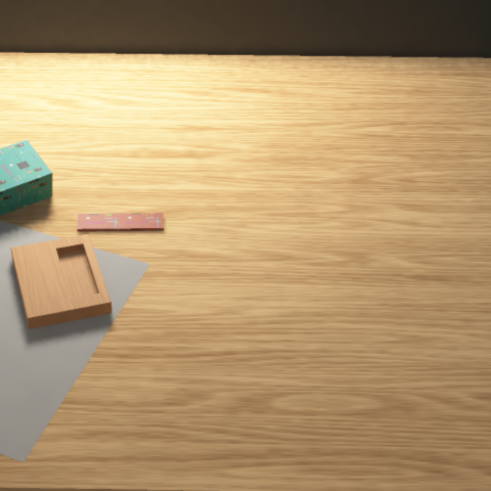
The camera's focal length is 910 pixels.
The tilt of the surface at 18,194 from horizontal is 81 deg.
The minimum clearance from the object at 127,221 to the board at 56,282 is 1.0 inches.
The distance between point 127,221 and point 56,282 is 6.0 inches.
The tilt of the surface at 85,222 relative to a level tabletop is 0 deg.
